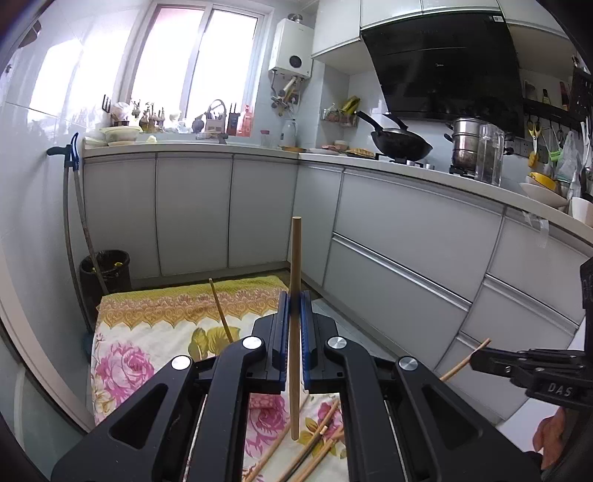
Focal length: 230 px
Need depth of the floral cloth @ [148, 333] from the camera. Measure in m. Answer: About 0.432 m.
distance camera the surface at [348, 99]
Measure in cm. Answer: About 149.9 cm.
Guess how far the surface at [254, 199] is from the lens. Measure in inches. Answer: About 48.8 in.
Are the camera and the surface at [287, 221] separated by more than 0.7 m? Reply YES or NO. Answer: YES.
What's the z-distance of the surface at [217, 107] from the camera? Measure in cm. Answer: About 140.6 cm.
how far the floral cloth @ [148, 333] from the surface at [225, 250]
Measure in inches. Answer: About 33.1 in.
